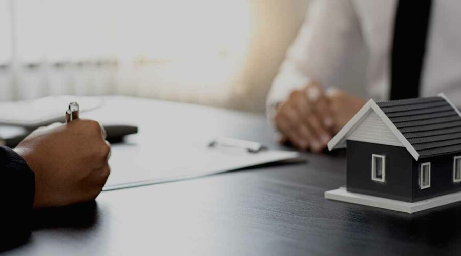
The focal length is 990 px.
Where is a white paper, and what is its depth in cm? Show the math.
Position in the image: (180, 163)
Opposite edges: (111, 167), (297, 153)
Span in the image = √((297 - 111)² + (167 - 153)²) = 187 px
Physical span ≈ 20.0 cm
Depth = focal length · physical span / span in the image = 990 · 20.0 / 187 = 105.9 cm
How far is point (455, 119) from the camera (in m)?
0.894
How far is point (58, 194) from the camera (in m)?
0.836
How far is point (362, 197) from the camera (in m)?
0.860
